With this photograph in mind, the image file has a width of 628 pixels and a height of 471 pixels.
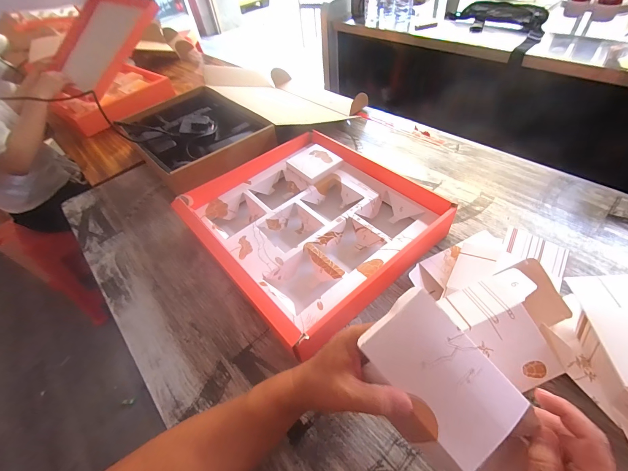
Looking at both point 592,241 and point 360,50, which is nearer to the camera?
point 592,241

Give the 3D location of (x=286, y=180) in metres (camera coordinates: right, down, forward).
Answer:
(-0.059, -0.117, 0.645)

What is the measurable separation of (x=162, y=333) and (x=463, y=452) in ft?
1.349

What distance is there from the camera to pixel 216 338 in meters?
0.445

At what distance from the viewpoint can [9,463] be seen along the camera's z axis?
1030 mm

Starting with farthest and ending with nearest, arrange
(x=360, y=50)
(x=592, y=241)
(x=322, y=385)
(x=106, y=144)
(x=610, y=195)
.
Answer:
(x=360, y=50) → (x=106, y=144) → (x=610, y=195) → (x=592, y=241) → (x=322, y=385)

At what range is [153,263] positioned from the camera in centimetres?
55.2

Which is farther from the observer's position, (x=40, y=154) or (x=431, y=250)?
(x=40, y=154)

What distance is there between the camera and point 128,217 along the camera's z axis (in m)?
0.658

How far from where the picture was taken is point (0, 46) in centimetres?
180.9

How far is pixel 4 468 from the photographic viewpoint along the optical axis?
40.20 inches

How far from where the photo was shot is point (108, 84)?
39.96 inches

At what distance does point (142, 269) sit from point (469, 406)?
21.27 inches

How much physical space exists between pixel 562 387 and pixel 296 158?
0.548 metres

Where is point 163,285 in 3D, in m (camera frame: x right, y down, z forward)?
(-0.257, 0.085, 0.514)

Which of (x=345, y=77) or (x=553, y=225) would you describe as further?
(x=345, y=77)

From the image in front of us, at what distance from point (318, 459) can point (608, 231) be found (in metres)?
0.577

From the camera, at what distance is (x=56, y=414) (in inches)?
43.76

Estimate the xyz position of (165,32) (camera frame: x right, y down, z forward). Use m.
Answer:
(-0.802, -1.099, 1.626)

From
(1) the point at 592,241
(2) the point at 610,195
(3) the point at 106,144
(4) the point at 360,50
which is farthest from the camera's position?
(4) the point at 360,50

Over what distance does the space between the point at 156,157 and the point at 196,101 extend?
1.073ft

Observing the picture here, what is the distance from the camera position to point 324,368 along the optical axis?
295 mm

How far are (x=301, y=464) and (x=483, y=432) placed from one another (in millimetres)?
195
